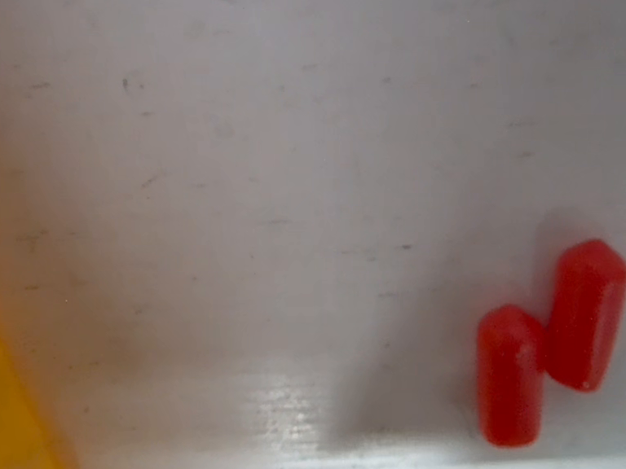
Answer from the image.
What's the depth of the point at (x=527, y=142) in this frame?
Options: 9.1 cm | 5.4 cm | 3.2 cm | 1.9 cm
9.1 cm
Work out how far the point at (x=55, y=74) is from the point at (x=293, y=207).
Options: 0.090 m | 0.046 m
0.046 m
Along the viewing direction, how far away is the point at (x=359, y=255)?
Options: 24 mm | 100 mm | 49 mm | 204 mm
100 mm
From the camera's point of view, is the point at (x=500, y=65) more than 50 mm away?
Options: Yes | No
Yes
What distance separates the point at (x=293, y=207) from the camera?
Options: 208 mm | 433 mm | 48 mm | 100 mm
100 mm
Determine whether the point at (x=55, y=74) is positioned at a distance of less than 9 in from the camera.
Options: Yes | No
Yes
